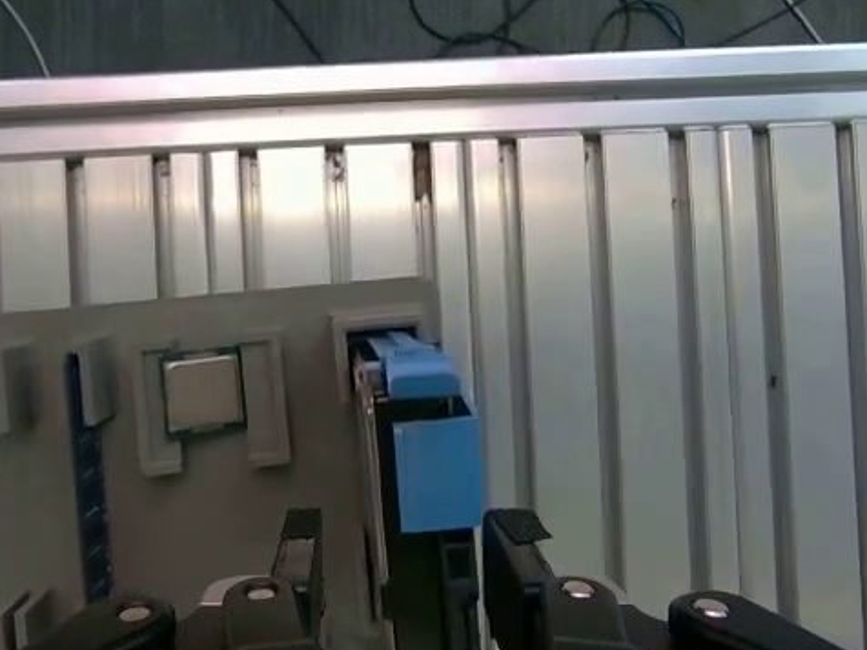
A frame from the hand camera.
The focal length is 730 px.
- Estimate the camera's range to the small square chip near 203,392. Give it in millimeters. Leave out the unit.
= 312
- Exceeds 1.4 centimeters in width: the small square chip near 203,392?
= yes
